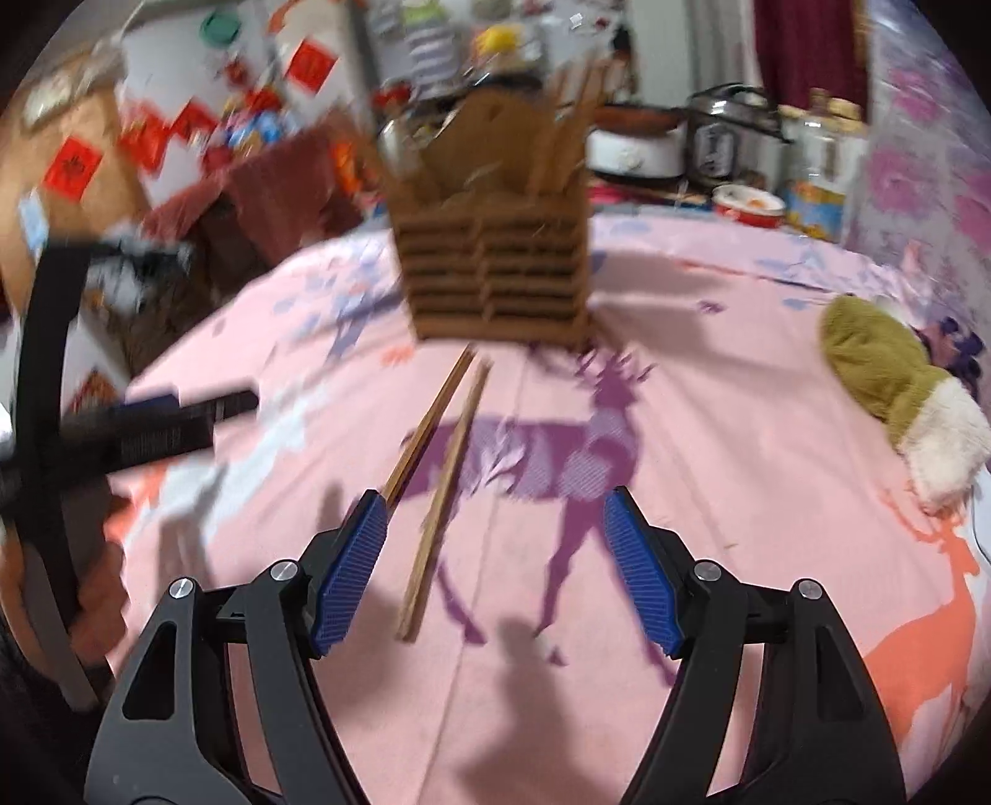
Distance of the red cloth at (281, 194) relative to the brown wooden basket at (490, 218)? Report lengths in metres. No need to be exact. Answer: Taking depth into account, the brown wooden basket at (490, 218) and the red cloth at (281, 194) are 1.78 meters apart.
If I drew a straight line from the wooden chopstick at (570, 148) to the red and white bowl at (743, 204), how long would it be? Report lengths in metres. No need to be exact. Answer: Measured point to point, the wooden chopstick at (570, 148) and the red and white bowl at (743, 204) are 0.44 meters apart.
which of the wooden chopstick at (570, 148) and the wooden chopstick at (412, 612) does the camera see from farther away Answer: Of the wooden chopstick at (570, 148) and the wooden chopstick at (412, 612), the one farther from the camera is the wooden chopstick at (570, 148).
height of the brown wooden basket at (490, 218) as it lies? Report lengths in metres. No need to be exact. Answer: As it sits, the brown wooden basket at (490, 218) is 0.17 meters tall.
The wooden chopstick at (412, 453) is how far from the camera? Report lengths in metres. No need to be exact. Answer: The camera sees the wooden chopstick at (412, 453) at a depth of 0.22 meters.
